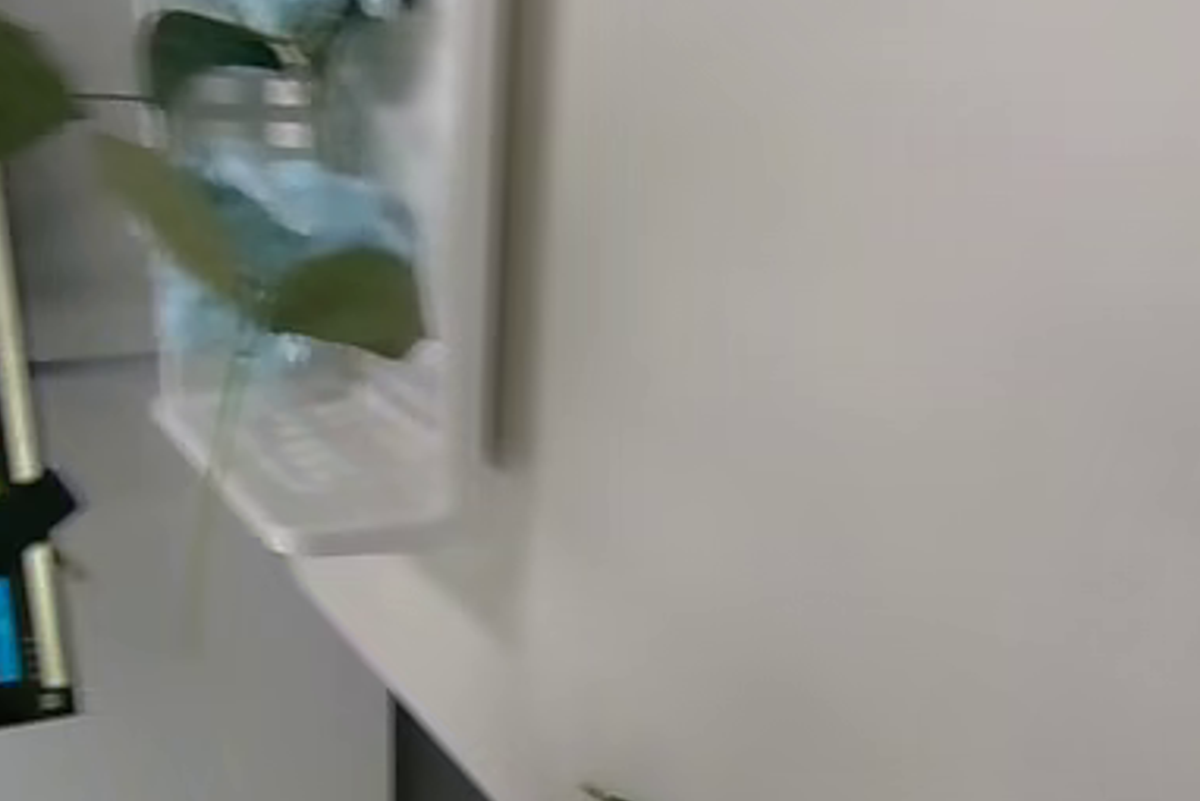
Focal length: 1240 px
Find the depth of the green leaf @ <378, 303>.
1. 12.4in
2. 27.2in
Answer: 2. 27.2in
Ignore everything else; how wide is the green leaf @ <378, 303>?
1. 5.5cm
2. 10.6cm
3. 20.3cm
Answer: 1. 5.5cm
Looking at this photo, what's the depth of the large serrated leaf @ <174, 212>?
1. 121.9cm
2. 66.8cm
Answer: 2. 66.8cm
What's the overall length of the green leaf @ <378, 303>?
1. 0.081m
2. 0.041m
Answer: 1. 0.081m
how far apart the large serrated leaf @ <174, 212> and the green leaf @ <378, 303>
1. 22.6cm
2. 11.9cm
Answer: 2. 11.9cm
